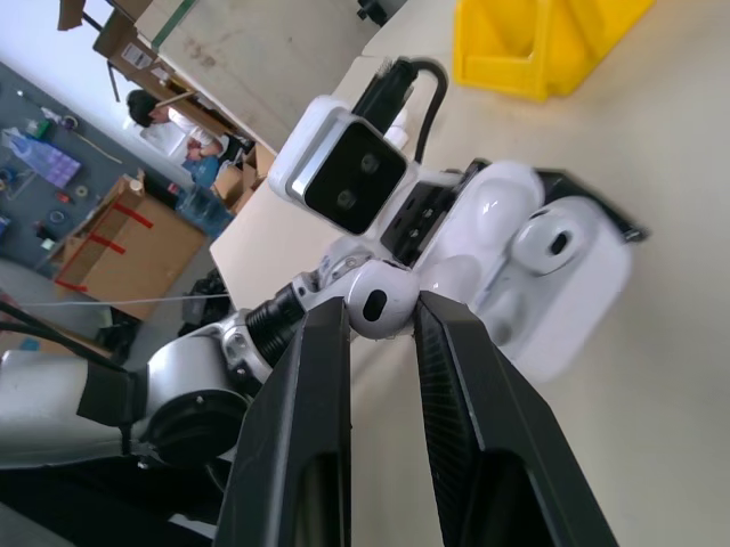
The earbud at x=382, y=303 has a depth from the camera of 9.9 centimetres.
Of the spot at x=465, y=414 and the spot at x=311, y=150, the shallower in depth is the spot at x=465, y=414.
The earbud at x=382, y=303 lies at a distance from the spot at x=520, y=178 of about 8.4 centimetres.
Between the spot at x=56, y=417 and the spot at x=431, y=235, the one that lies farther from the camera is the spot at x=56, y=417.
From the lens, the spot at x=520, y=178 is about 15.4 centimetres away.
